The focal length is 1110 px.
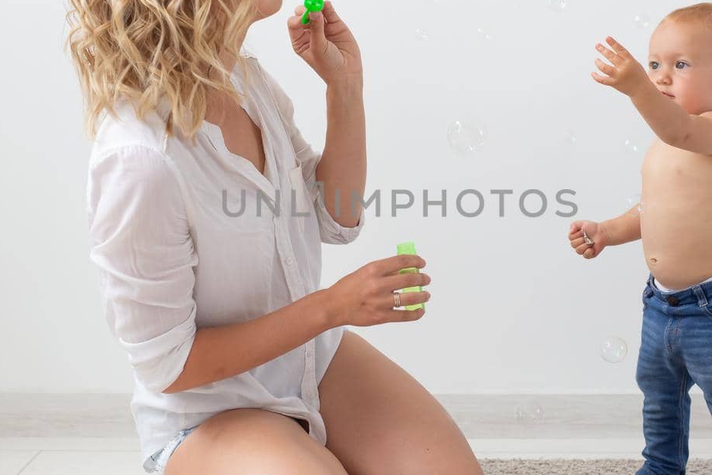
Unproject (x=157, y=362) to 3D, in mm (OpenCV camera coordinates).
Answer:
(-275, 173, 1557)

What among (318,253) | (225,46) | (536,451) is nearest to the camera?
(225,46)

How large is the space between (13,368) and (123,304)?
0.97 meters

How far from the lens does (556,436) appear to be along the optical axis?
233cm

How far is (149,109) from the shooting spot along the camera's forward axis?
1.53 meters

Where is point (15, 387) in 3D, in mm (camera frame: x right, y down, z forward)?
(-722, 317, 2394)

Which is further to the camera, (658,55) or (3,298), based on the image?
(3,298)

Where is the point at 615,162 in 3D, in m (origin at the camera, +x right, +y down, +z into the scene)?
(0.53, -0.15, 2.22)

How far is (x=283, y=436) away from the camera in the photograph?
1.61 m

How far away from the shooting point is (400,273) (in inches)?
60.6

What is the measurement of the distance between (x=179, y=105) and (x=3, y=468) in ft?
3.34

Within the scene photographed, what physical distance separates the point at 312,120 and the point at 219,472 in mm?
878

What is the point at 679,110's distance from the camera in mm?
1679

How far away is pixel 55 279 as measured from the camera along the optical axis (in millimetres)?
2358

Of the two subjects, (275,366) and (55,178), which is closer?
(275,366)

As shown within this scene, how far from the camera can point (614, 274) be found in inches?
89.9

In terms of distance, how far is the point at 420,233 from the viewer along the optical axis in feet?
7.47

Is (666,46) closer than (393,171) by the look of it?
Yes

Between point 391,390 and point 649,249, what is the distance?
19.8 inches

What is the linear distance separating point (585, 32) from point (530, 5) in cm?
12

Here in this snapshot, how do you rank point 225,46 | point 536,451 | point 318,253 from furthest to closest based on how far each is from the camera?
point 536,451 → point 318,253 → point 225,46

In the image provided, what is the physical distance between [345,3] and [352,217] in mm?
535

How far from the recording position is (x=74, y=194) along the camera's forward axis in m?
2.32
